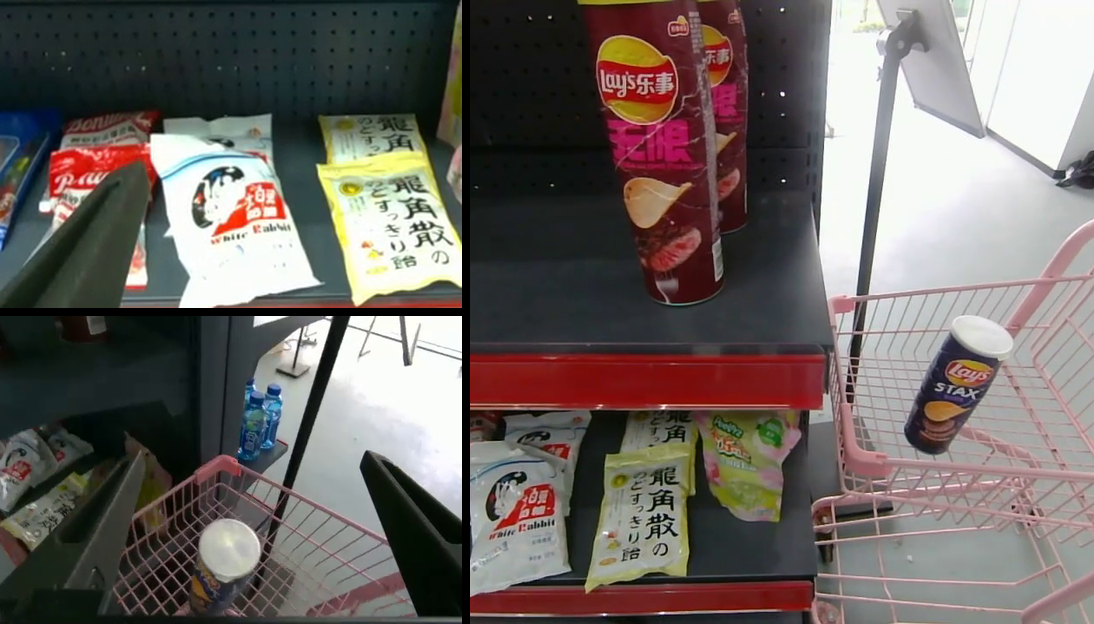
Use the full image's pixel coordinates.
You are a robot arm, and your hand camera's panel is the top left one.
Tell me how far it is between the white bag at (227, 215) and the yellow bag at (394, 223). (in m)
=> roughly 0.168 meters
is the yellow bag at (394, 223) thinner than 0.2 meters across
=> yes
Report the depth value at the yellow bag at (394, 223). (in m)
=> roughly 0.486 meters
Estimate the distance between the camera and the white bag at (227, 215). (in m)
=> roughly 0.462 meters
